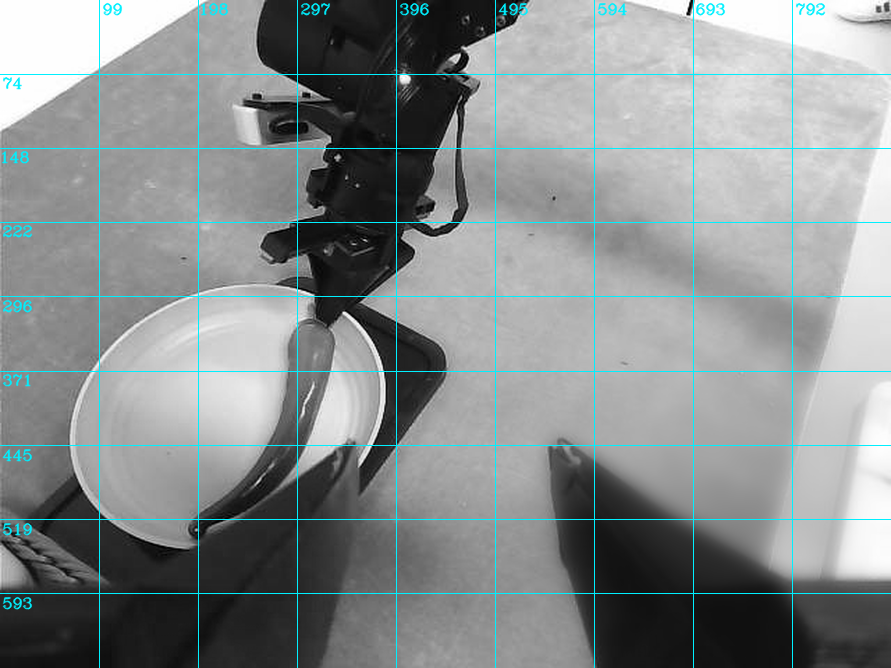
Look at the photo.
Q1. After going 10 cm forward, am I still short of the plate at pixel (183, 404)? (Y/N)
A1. Y.

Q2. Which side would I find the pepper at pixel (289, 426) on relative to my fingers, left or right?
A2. Left.

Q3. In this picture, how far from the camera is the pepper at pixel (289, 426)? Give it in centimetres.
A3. 40.8 cm.

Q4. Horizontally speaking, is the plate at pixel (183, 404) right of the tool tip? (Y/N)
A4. N.

